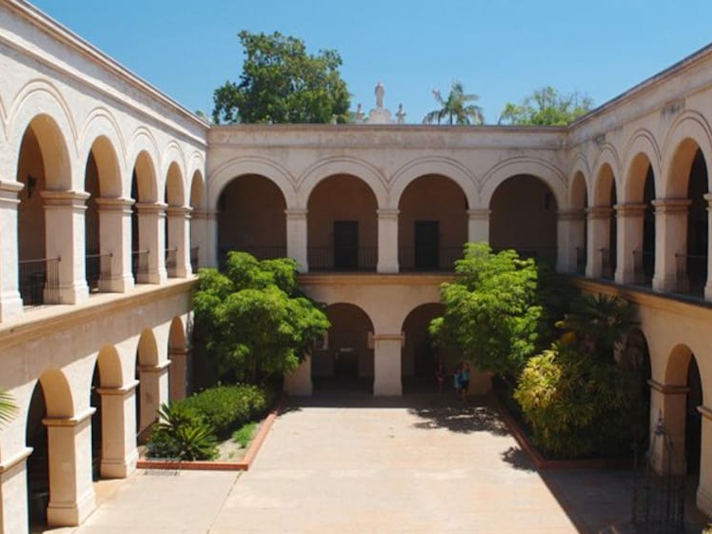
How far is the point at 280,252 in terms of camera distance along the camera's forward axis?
24.7m

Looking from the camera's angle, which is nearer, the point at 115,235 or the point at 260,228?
the point at 115,235

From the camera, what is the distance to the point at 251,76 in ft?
124

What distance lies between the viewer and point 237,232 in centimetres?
2511

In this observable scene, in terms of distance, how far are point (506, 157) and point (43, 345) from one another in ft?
46.0

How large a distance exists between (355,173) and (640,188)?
26.9 ft

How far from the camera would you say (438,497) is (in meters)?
13.9

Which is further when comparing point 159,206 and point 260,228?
point 260,228

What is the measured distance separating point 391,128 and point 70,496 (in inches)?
505

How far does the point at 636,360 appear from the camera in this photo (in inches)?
628

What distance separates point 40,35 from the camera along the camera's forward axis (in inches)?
466

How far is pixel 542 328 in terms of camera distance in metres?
17.6

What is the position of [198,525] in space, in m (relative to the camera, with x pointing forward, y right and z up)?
(12.70, -2.59, -4.24)

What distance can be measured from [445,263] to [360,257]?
2778 mm

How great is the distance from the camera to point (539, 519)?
499 inches

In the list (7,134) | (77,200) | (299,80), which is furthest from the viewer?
(299,80)

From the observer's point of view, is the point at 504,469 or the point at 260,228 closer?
the point at 504,469

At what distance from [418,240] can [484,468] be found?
10.7m

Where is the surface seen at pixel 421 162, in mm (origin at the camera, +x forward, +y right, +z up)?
(21647, 1851, 2973)

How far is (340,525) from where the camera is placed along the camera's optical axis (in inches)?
497

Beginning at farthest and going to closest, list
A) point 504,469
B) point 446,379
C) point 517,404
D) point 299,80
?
point 299,80, point 446,379, point 517,404, point 504,469

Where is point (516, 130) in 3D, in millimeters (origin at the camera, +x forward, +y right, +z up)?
(21387, 4521, 3829)

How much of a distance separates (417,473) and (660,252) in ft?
21.2
